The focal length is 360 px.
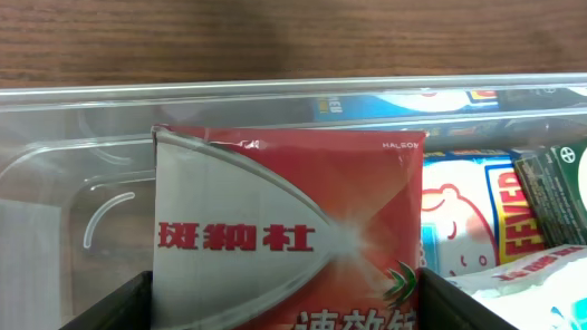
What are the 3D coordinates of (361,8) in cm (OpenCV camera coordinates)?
(4.2, -9.8, 22.6)

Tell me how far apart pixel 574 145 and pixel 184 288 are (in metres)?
0.187

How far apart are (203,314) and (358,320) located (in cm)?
3.5

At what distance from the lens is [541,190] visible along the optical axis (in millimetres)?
181

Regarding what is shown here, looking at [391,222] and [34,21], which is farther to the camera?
[34,21]

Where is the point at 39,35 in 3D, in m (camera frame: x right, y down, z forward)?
(-0.124, -0.063, 0.169)

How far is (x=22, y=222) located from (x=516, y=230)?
23.2cm

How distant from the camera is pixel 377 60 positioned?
8.78 inches

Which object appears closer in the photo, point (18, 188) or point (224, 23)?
point (18, 188)

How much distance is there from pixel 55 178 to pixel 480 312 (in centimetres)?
16.8

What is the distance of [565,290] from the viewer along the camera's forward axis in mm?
142

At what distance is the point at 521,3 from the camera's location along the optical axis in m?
0.268

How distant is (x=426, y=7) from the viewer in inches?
9.49

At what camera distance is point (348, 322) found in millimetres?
82

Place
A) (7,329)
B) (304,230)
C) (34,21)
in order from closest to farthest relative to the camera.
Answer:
(304,230) → (7,329) → (34,21)

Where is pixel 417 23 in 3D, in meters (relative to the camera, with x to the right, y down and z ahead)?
(0.080, -0.092, 0.237)

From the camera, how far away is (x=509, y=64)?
10.00 inches

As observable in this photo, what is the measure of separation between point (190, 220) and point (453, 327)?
59 mm

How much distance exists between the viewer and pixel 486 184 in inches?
7.33

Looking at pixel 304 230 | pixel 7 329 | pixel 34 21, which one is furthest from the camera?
pixel 34 21

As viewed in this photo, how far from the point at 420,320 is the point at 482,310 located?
0.022 metres

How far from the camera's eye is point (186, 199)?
0.261 ft
